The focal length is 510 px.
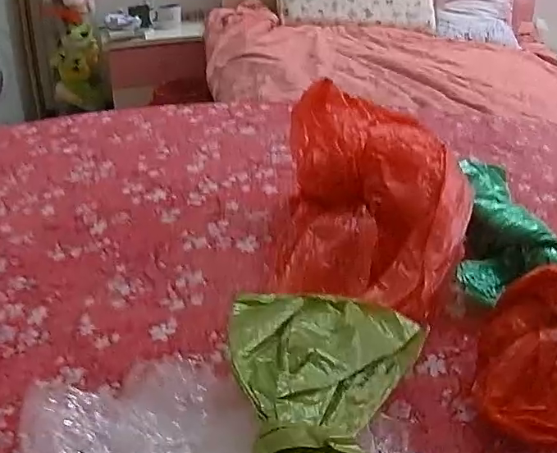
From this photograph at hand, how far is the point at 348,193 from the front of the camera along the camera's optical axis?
0.233m

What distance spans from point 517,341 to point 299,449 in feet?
0.331

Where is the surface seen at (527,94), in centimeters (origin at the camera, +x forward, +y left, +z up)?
(149.4, -79.9, 47.2)

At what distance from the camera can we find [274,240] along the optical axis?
26.0 cm

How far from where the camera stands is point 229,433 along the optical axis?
15.7 cm

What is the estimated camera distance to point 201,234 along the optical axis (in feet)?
0.863

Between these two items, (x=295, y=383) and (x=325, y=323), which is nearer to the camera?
(x=295, y=383)

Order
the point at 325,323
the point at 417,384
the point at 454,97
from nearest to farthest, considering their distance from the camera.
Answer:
1. the point at 325,323
2. the point at 417,384
3. the point at 454,97

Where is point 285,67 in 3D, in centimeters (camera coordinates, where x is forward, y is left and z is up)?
(141.5, -2.0, 46.2)

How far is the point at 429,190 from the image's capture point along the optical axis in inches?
8.81

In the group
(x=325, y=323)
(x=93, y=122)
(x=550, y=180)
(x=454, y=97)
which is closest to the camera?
(x=325, y=323)

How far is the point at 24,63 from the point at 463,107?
6.115 ft

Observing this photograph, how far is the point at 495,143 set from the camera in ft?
1.307

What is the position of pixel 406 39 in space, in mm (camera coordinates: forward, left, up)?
(1879, -491, 760)

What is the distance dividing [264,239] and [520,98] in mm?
1468

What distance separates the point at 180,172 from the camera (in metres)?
0.317

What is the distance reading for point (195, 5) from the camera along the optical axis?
7.057ft

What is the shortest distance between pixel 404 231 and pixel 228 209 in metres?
0.107

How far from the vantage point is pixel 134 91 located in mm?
1968

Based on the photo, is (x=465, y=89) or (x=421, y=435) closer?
(x=421, y=435)

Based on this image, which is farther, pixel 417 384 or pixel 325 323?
pixel 417 384

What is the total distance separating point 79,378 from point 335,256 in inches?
4.51

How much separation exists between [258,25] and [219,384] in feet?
5.991
